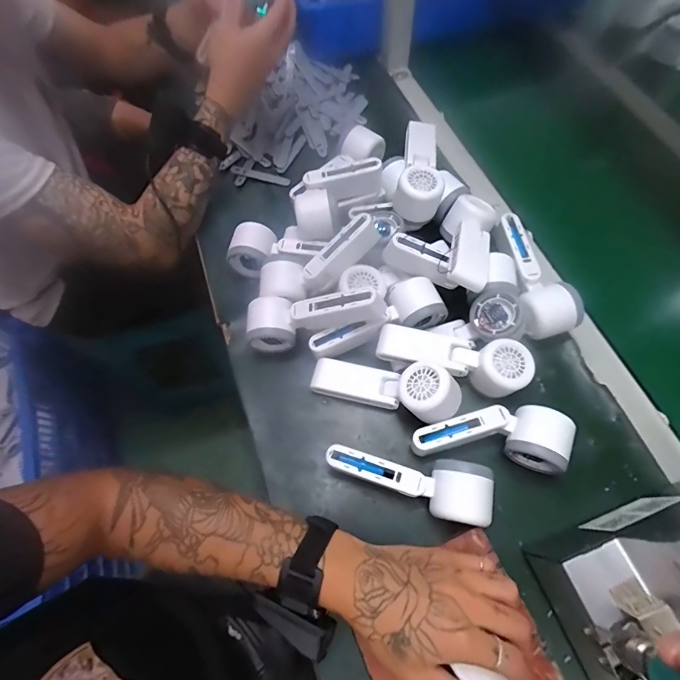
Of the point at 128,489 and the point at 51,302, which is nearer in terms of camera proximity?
the point at 128,489

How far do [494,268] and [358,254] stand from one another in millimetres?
163

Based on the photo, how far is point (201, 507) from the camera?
13.24 inches

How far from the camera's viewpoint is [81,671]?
0.860 feet

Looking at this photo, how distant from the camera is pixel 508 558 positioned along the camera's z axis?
0.384m

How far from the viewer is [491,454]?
42.3cm

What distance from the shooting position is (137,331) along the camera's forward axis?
70.3 cm

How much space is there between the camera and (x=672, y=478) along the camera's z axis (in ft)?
1.317

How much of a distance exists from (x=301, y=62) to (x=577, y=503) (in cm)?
75.6

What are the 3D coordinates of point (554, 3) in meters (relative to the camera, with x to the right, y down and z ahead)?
(0.402, -0.630, 0.721)

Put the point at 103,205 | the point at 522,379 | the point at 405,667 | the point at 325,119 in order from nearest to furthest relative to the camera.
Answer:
the point at 405,667 → the point at 522,379 → the point at 103,205 → the point at 325,119

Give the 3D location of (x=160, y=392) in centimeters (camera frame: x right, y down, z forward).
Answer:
(-40.6, 12.0, 87.2)

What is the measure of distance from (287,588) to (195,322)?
574 mm

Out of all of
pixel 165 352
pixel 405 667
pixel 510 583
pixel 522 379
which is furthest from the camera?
pixel 165 352

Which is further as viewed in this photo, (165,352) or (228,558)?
(165,352)

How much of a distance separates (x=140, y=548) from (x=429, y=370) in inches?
12.04

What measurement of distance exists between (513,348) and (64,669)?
45.2cm

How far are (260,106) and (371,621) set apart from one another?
67.5 cm

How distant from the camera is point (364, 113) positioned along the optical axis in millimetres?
623

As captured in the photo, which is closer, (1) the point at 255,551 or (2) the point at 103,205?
(1) the point at 255,551

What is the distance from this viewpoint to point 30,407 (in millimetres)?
765

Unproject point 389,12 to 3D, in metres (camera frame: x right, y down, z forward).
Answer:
(0.079, -0.520, 0.610)

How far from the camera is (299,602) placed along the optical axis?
0.317 m
